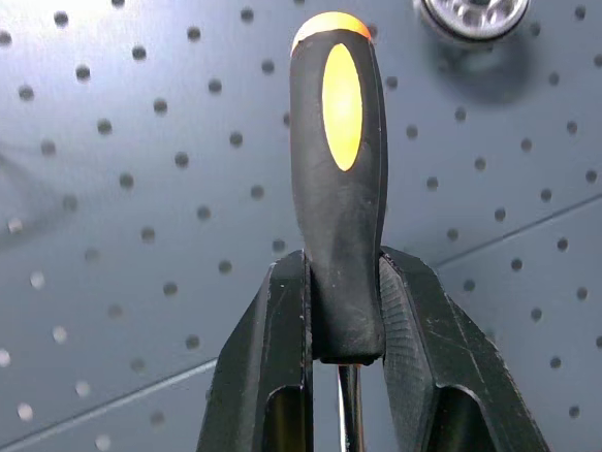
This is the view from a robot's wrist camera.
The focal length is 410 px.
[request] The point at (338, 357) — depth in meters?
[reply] 0.084 meters.
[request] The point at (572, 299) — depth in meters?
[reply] 0.217 meters.
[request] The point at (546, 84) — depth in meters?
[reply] 0.211 meters.
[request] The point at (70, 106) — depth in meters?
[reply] 0.194 meters.
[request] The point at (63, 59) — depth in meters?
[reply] 0.194 meters.
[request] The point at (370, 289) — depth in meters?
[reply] 0.087 meters.
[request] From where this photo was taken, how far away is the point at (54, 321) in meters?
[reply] 0.195 meters.
